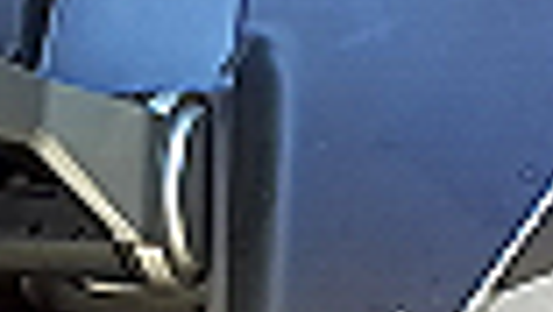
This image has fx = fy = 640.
Estimate the camera's range to pixel (95, 17). (in inches)
The distance between the lens and pixel (95, 17) is 20.5 inches.
Estimate the camera's range to pixel (499, 230). (in inches)
The distance between the lens and pixel (499, 230) is 15.1 inches.
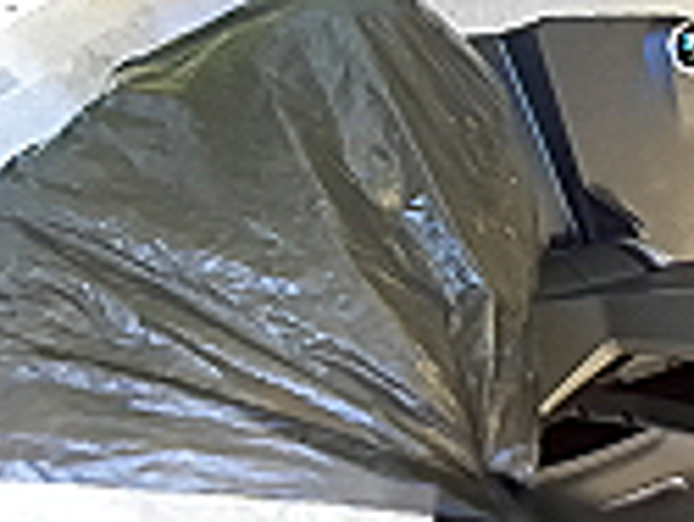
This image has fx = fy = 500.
Estimate the camera's range to pixel (613, 491). (in inches)
The distance between the lens and pixel (613, 491) is 18.3 inches.
Estimate the camera's range to pixel (408, 136). (in inches)
The distance between the lens and pixel (408, 136) is 6.7 inches.
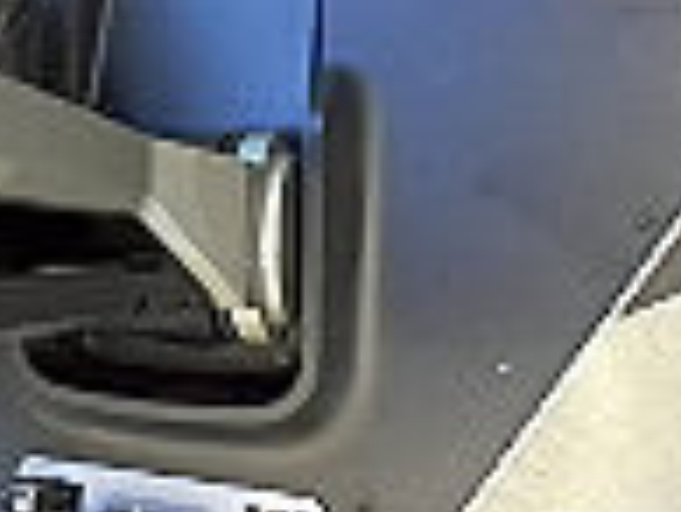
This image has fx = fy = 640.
Estimate the camera's range to pixel (256, 312). (in inches)
The distance between the lens and pixel (256, 312) is 12.6 inches.
Estimate the camera's range to pixel (656, 501). (in inches)
The distance between the lens and pixel (656, 501) is 25.1 inches.
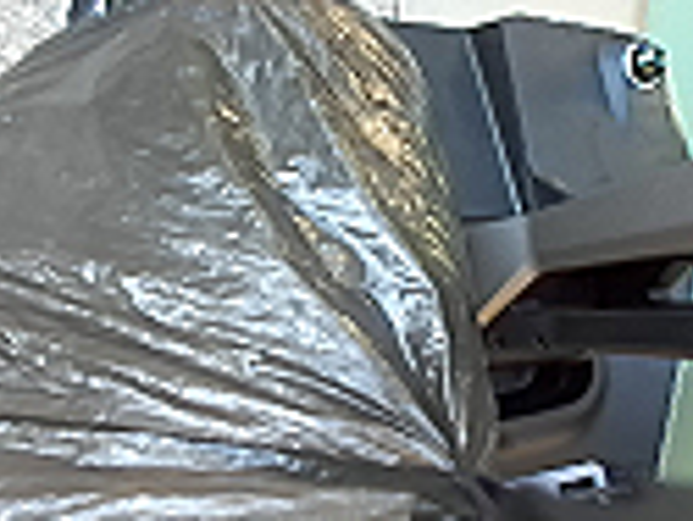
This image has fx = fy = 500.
Estimate the camera's range to pixel (568, 484). (in inches)
The distance between the lens and pixel (568, 484) is 17.9 inches.
Estimate the camera's range to pixel (523, 285). (in inches)
The distance between the lens and pixel (523, 285) is 10.3 inches.
